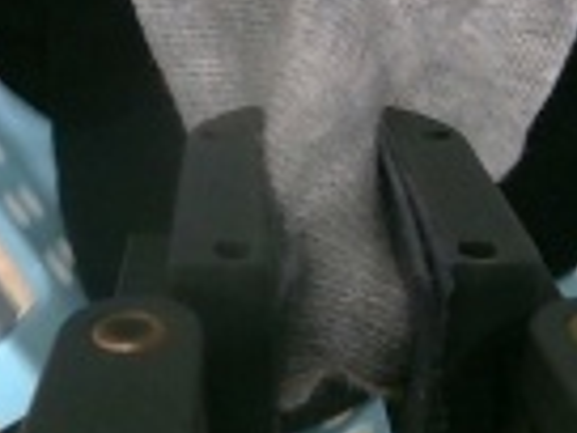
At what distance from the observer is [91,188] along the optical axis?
20.7 cm

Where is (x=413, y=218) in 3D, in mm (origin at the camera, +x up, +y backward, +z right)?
(0, -90, 12)

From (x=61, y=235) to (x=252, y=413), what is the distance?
0.134 meters

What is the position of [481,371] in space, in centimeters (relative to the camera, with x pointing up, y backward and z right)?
(-1.3, -8.3, 1.7)

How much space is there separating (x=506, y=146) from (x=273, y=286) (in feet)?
0.224

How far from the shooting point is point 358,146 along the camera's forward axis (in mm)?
100

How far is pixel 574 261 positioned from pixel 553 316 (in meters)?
0.123

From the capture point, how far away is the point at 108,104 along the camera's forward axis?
0.688 ft

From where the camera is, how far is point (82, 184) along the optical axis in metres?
0.207

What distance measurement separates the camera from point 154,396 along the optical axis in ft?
0.212

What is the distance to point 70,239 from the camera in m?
0.205

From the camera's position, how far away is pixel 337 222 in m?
0.095

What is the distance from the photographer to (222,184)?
9.0cm

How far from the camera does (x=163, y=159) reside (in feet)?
0.690

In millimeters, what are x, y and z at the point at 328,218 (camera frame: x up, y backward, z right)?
(0, -95, 4)
